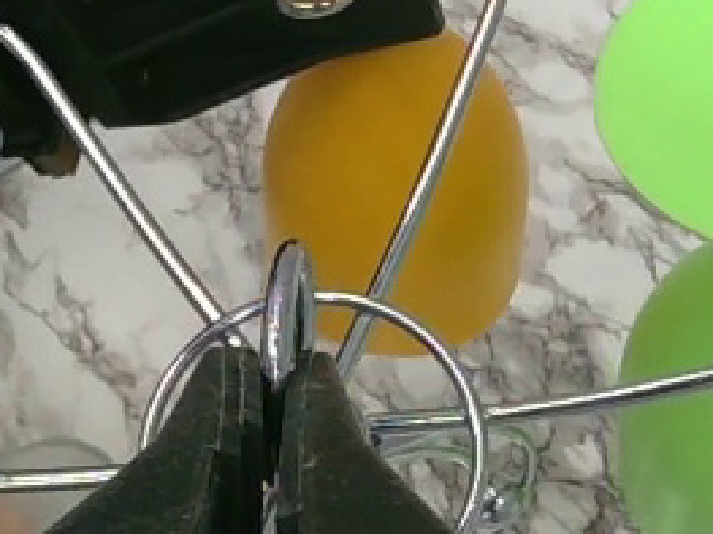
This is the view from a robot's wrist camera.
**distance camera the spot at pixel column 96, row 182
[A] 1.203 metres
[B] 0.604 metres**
B

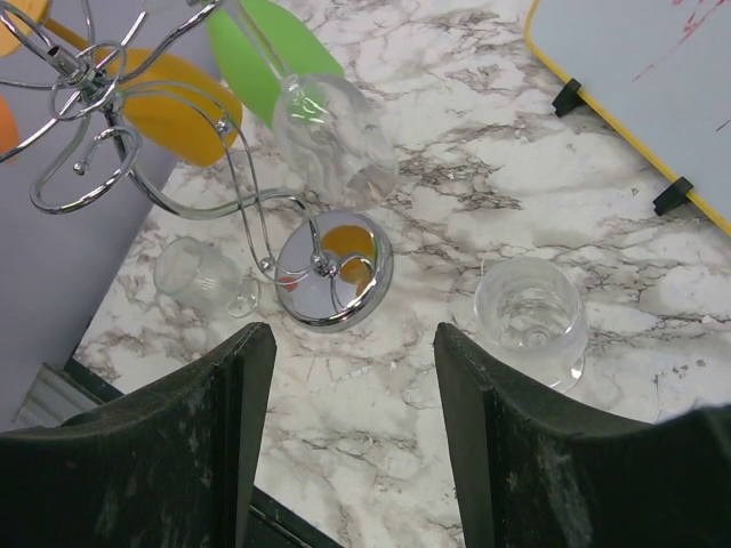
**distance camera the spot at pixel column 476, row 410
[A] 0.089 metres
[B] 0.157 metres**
A

